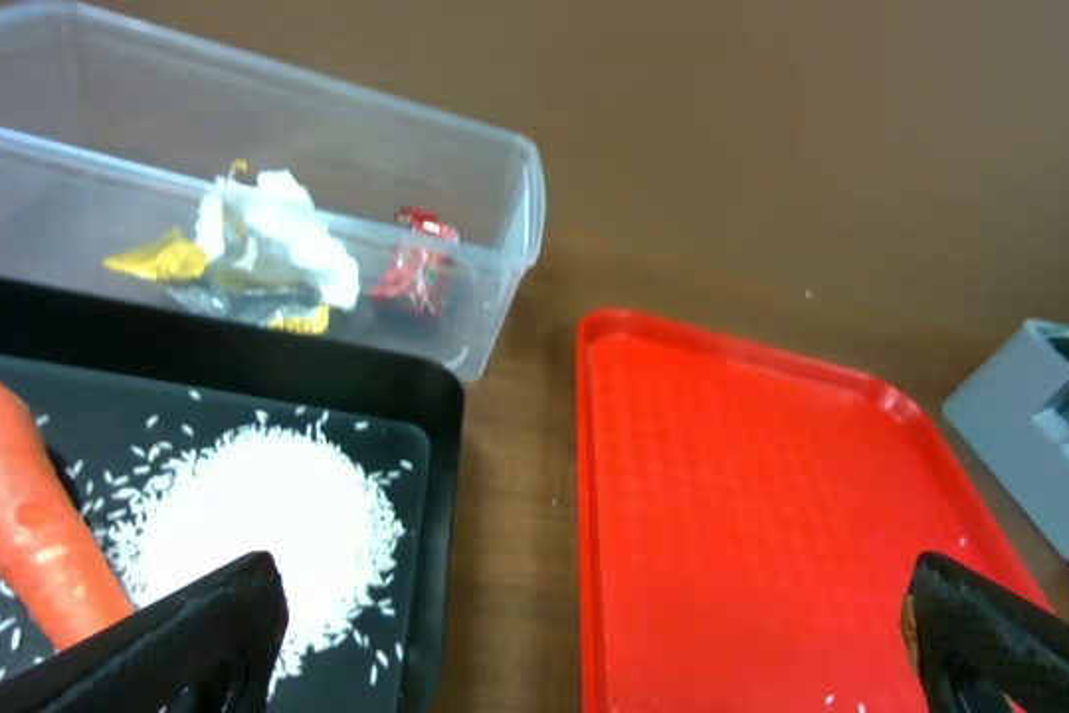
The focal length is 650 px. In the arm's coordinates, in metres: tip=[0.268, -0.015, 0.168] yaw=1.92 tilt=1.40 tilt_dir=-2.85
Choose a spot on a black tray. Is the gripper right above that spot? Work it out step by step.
Black tray: at (30, 323)
Where the gripper would land: below the picture
Gap right in the picture ≈ -0.224 m
Gap up in the picture ≈ 0.187 m
Picture right, in the arm's axes = (cos(yaw), sin(yaw)) = (cos(1.92), sin(1.92)) = (-0.342, 0.940)
Picture up, in the arm's axes = (-sin(yaw), cos(yaw)) = (-0.940, -0.342)
Move = gap right × picture right + gap up × picture up = -0.224 × (-0.342, 0.940) + 0.187 × (-0.940, -0.342) = (-0.099, -0.275) m
Goal = tip + move = (0.268, -0.015) + (-0.099, -0.275) = (0.169, -0.290) m
Length of the move = √((-0.099)² + (-0.275)²) = 0.292 m
Lined up (within 0.02 m)? 0.292 ≥ 0.02, so no
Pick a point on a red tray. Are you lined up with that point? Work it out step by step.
Red tray: at (773, 482)
Where the gripper would land: below the picture
Gap right in the picture ≈ 0.176 m
Gap up in the picture ≈ 0.231 m
Picture right, in the arm's axes = (cos(yaw), sin(yaw)) = (cos(1.92), sin(1.92)) = (-0.342, 0.940)
Picture up, in the arm's axes = (-sin(yaw), cos(yaw)) = (-0.940, -0.342)
Move = gap right × picture right + gap up × picture up = 0.176 × (-0.342, 0.940) + 0.231 × (-0.940, -0.342) = (-0.277, 0.086) m
Goal = tip + move = (0.268, -0.015) + (-0.277, 0.086) = (-0.009, 0.071) m
Length of the move = √((-0.277)² + 0.086²) = 0.290 m
Lined up (within 0.02 m)? 0.290 ≥ 0.02, so no
